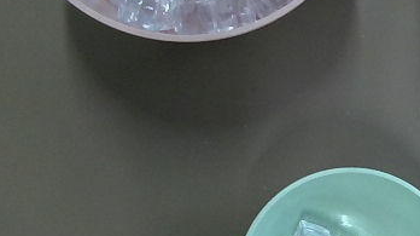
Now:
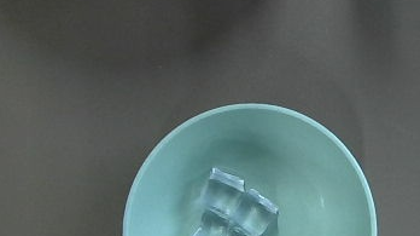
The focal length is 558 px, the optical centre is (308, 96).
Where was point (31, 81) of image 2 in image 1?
[124, 142]
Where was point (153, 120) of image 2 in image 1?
[241, 176]
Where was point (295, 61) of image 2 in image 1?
[370, 118]
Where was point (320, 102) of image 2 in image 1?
[395, 155]
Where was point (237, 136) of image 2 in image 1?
[325, 192]
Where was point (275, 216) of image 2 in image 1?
out of view
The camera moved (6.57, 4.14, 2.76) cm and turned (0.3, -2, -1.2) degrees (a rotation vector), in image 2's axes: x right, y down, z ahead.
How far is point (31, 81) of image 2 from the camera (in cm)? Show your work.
Same point in image 1: (124, 142)
Lens distortion: small
Without the rotation = (124, 142) rotated by (-0.3, 2, 1.2) degrees = (144, 141)
Parallax in x = 144 - 31 = 113 px
Pixels from centre = 144 - 308 = -164 px
Depth = (focal length × move right - pixels from centre × move ahead) / parallax = (558 × 6.57 - (-164) × 2.76) / 113 = (3666.06 - (-452.64)) / 113 = 4118.7 / 113 = 36.4 cm
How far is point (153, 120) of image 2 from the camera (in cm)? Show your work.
Same point in image 1: (241, 176)
Lens distortion: small
Without the rotation = (241, 176) rotated by (-0.3, 2, 1.2) degrees = (259, 177)
Parallax in x = 259 - 153 = 106 px
Pixels from centre = 259 - 308 = -49 px
Depth = (focal length × move right - pixels from centre × move ahead) / parallax = (558 × 6.57 - (-49) × 2.76) / 106 = (3666.06 - (-135.24)) / 106 = 3801.3 / 106 = 35.9 cm
